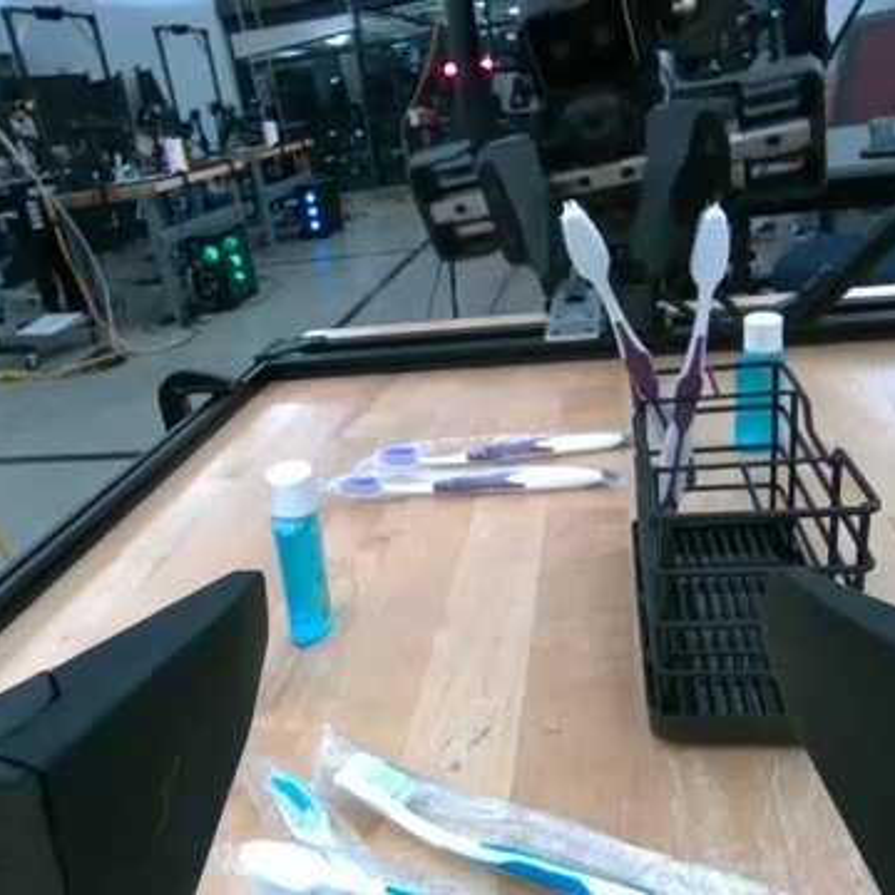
If someone slid the white cap at column 289, row 476 farther out on the gripper's same side, would it move left or right as seen by the camera?
Answer: Left.
If you swept your gaze across the photo from one side edge to the other, which edge, left or right, should you start from to reach the white toothbrush at column 267, row 853 as early as possible?
Answer: Left.
